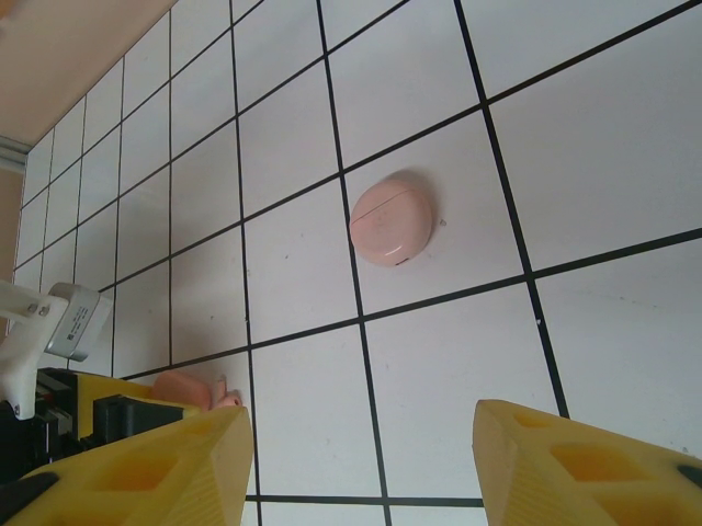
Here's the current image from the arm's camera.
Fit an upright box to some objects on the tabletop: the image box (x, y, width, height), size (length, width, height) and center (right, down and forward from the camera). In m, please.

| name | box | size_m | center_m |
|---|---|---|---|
| pink plastic object | [350, 180, 82, 86] | [0.047, 0.045, 0.020] | [0.025, -0.021, 0.248] |

